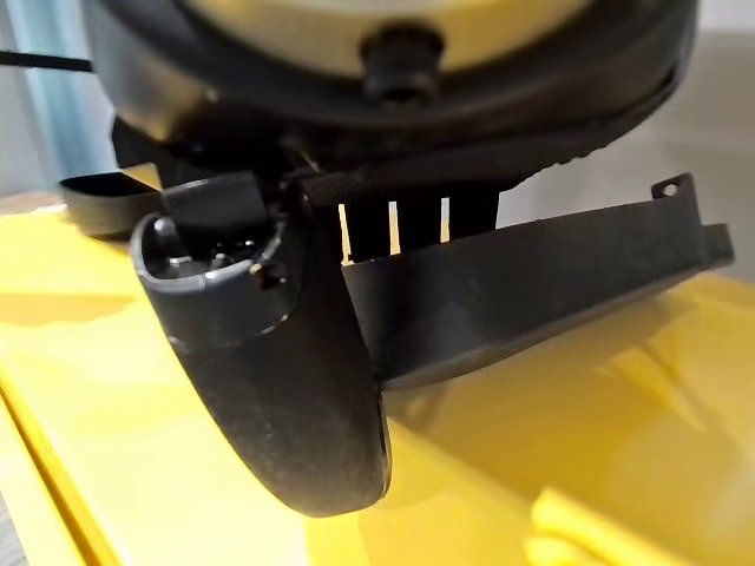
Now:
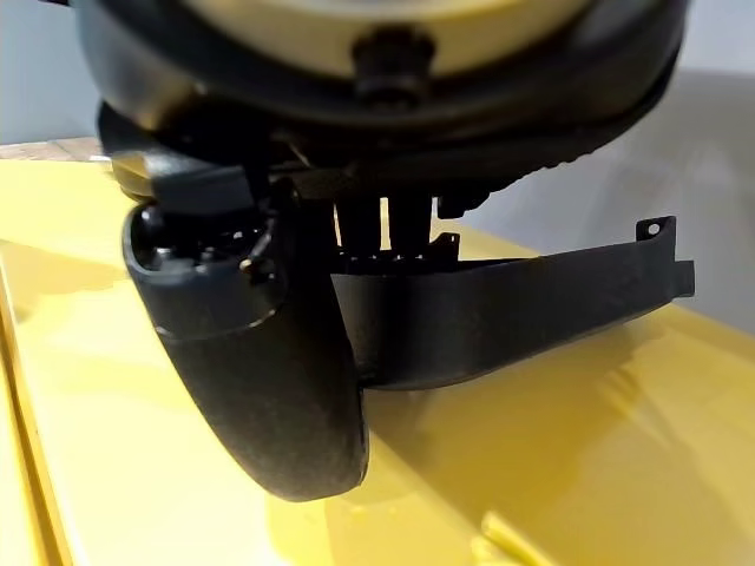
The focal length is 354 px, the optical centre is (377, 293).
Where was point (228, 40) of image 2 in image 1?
on the gripper
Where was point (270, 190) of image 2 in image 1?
on the gripper
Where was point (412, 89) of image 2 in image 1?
on the gripper
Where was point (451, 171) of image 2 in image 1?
on the gripper
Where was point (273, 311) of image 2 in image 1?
on the gripper
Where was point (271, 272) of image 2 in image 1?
on the gripper
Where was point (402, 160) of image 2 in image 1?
on the gripper
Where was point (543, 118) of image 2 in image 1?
on the gripper
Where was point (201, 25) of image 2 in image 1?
on the gripper
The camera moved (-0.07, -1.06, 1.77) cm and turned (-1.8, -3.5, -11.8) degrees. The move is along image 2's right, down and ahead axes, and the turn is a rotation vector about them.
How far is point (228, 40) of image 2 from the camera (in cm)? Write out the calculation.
In image 1: it moves with the camera, so can't triangulate
Estimated depth ≈ 4.5 cm
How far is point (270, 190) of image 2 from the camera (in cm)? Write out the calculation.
In image 1: it moves with the camera, so can't triangulate
Estimated depth ≈ 6.2 cm
